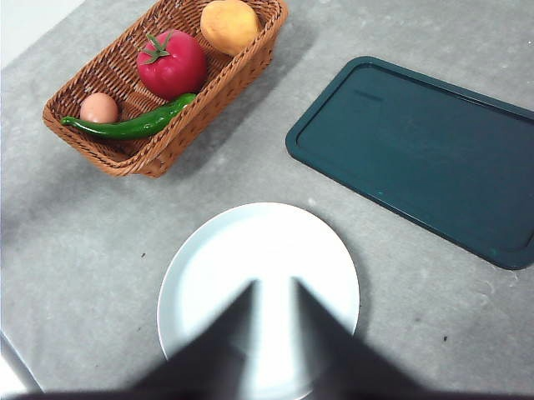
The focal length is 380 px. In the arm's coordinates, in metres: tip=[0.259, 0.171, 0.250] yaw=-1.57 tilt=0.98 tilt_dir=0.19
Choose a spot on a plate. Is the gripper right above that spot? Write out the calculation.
Plate: pixel (259, 267)
Spot straight below the gripper: (346, 385)
Error right in the picture ≈ -0.071 m
Error up in the picture ≈ 0.102 m
Picture right, in the arm's axes = (cos(yaw), sin(yaw)) = (cos(-1.57), sin(-1.57)) = (0.001, -1.000)
Picture up, in the arm's axes = (-sin(yaw), cos(yaw)) = (1.000, 0.001)
Move = error right * picture right + error up * picture up = -0.071 * (0.001, -1.000) + 0.102 * (1.000, 0.001) = (0.102, 0.071) m
Target = tip + move = (0.259, 0.171) + (0.102, 0.071) = (0.361, 0.242) m
Distance to move = sqrt(0.102^2 + 0.071^2) = 0.124 m
Lined up (within 0.02 m)? 0.124 >= 0.02, so no
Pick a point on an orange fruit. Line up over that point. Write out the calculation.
Orange fruit: pixel (227, 25)
Spot straight below the gripper: (346, 385)
Error right in the picture ≈ -0.095 m
Error up in the picture ≈ 0.381 m
Picture right, in the arm's axes = (cos(yaw), sin(yaw)) = (cos(-1.57), sin(-1.57)) = (0.001, -1.000)
Picture up, in the arm's axes = (-sin(yaw), cos(yaw)) = (1.000, 0.001)
Move = error right * picture right + error up * picture up = -0.095 * (0.001, -1.000) + 0.381 * (1.000, 0.001) = (0.381, 0.095) m
Target = tip + move = (0.259, 0.171) + (0.381, 0.095) = (0.640, 0.266) m
Distance to move = sqrt(0.381^2 + 0.095^2) = 0.393 m
Lined up before the move (within 0.02 m)? 0.393 >= 0.02, so no
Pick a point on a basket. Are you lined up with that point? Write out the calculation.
Basket: pixel (243, 79)
Spot straight below the gripper: (346, 385)
Error right in the picture ≈ -0.088 m
Error up in the picture ≈ 0.337 m
Picture right, in the arm's axes = (cos(yaw), sin(yaw)) = (cos(-1.57), sin(-1.57)) = (0.001, -1.000)
Picture up, in the arm's axes = (-sin(yaw), cos(yaw)) = (1.000, 0.001)
Move = error right * picture right + error up * picture up = -0.088 * (0.001, -1.000) + 0.337 * (1.000, 0.001) = (0.337, 0.088) m
Target = tip + move = (0.259, 0.171) + (0.337, 0.088) = (0.596, 0.259) m
Distance to move = sqrt(0.337^2 + 0.088^2) = 0.348 m
Lined up (within 0.02 m)? 0.348 >= 0.02, so no
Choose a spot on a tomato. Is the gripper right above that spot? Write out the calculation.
Tomato: pixel (173, 63)
Spot straight below the gripper: (346, 385)
Error right in the picture ≈ -0.156 m
Error up in the picture ≈ 0.326 m
Picture right, in the arm's axes = (cos(yaw), sin(yaw)) = (cos(-1.57), sin(-1.57)) = (0.001, -1.000)
Picture up, in the arm's axes = (-sin(yaw), cos(yaw)) = (1.000, 0.001)
Move = error right * picture right + error up * picture up = -0.156 * (0.001, -1.000) + 0.326 * (1.000, 0.001) = (0.326, 0.156) m
Target = tip + move = (0.259, 0.171) + (0.326, 0.156) = (0.585, 0.327) m
Distance to move = sqrt(0.326^2 + 0.156^2) = 0.361 m
Lined up (within 0.02 m)? 0.361 >= 0.02, so no
